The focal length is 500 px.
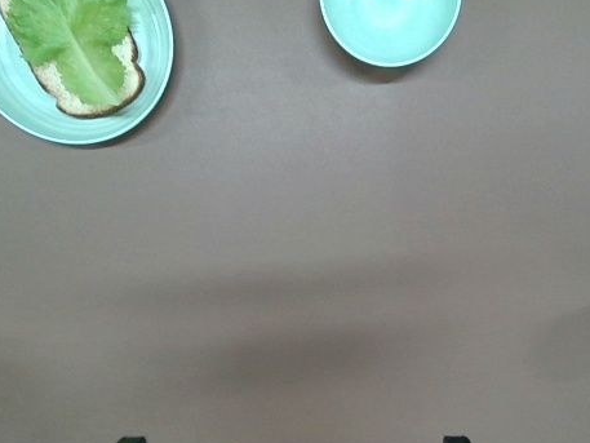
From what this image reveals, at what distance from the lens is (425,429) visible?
0.59 m

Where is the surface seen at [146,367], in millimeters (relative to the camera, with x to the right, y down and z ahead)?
(-171, 168, 576)

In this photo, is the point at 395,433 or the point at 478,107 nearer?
the point at 478,107

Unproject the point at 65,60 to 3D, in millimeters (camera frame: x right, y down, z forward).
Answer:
(-219, -154, 505)

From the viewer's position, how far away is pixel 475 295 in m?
0.57

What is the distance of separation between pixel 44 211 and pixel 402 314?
412mm

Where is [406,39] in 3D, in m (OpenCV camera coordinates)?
(0.115, -0.186, 0.521)

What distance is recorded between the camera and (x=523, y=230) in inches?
22.21

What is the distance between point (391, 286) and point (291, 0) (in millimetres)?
325

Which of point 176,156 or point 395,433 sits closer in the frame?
point 176,156

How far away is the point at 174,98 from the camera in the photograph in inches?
21.43

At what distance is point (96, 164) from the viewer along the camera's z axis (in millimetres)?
551

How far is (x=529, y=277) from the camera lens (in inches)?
22.45

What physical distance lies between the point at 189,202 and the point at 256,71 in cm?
15.6

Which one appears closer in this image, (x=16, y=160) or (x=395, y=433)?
(x=16, y=160)

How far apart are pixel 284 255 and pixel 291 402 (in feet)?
0.58

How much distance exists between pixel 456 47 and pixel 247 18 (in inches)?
8.80

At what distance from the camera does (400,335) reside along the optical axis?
22.66 inches

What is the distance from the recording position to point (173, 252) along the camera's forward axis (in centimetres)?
56.2

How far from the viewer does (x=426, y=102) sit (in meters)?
0.55

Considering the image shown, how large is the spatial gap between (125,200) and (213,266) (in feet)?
0.38
